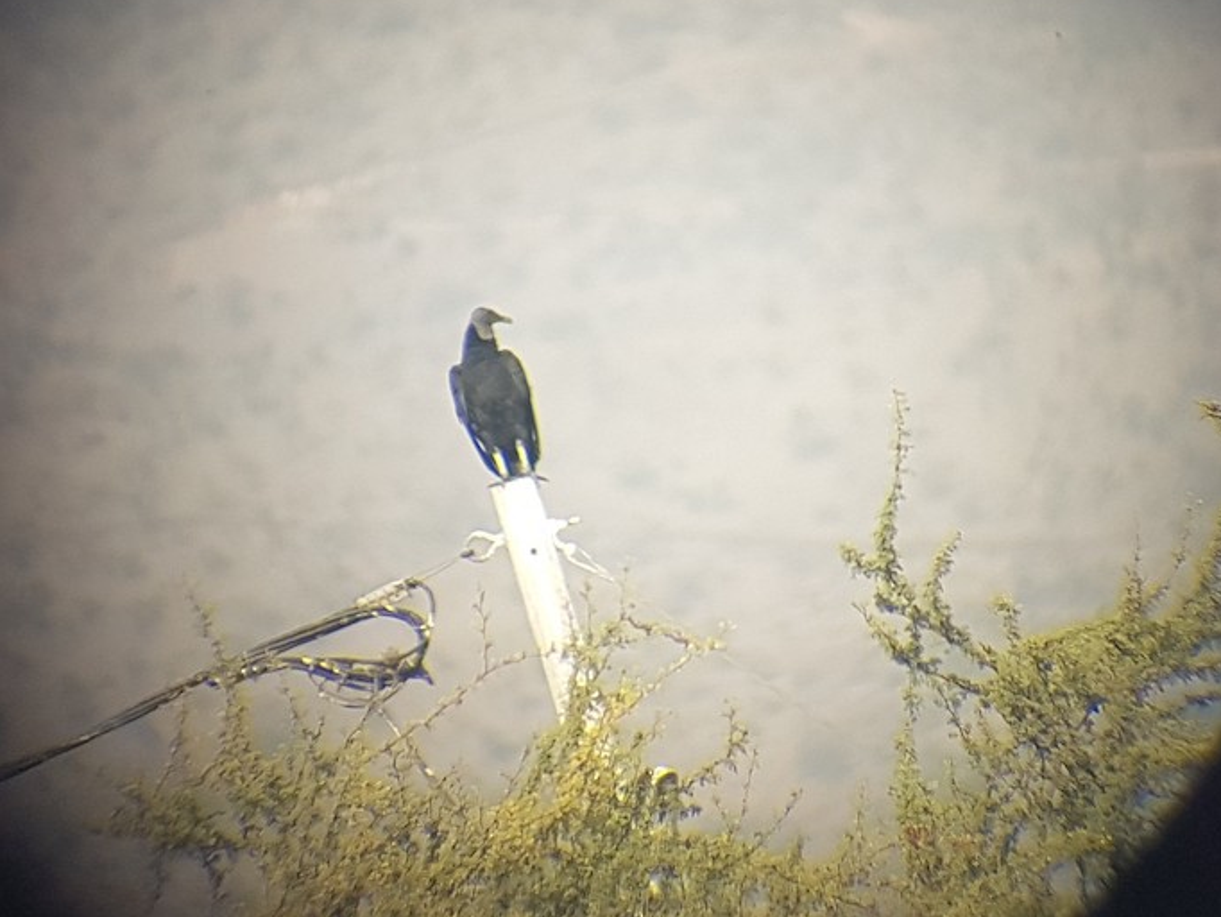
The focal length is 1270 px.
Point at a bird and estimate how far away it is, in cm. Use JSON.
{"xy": [495, 398], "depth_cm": 434.0}
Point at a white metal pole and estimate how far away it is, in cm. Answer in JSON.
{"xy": [539, 581], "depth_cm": 433.4}
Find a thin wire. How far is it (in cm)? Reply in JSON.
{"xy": [278, 661], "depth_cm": 419.1}
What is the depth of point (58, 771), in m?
4.149
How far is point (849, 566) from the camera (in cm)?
455.9
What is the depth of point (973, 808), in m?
3.975
